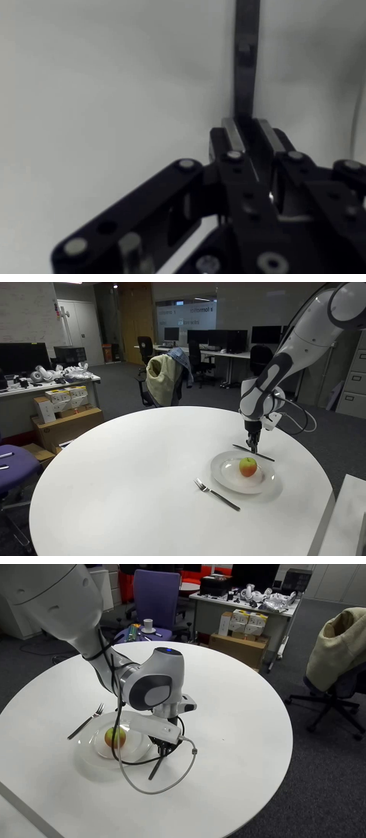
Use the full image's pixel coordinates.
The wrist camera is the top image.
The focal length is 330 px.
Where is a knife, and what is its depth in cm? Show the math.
Location: (247, 14)
Edge pixels: (234, 31), (258, 33)
Apparent size = √((258 - 234)² + (33 - 31)²) = 24 px
Physical size ≈ 1.2 cm
Depth = focal length × physical size / apparent size = 330 × 1.2 / 24 = 16.5 cm
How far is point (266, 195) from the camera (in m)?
0.095
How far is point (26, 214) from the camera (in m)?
0.184
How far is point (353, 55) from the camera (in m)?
0.163
